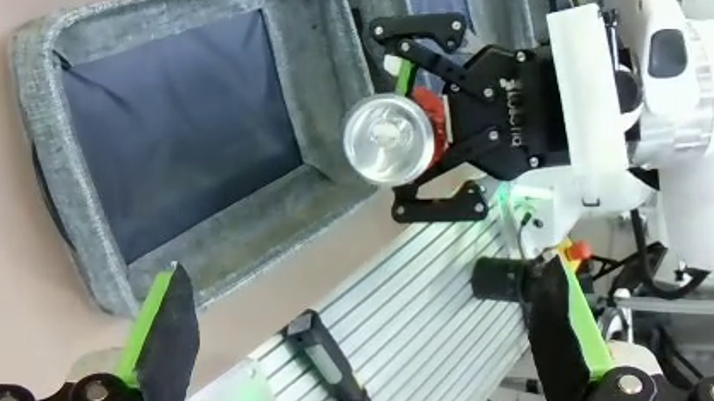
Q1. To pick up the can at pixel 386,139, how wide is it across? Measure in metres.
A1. 0.049 m

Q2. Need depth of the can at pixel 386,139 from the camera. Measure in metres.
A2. 0.329 m

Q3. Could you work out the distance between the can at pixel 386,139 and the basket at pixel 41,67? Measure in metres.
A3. 0.207 m

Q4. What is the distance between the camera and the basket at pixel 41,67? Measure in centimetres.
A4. 34.2 cm

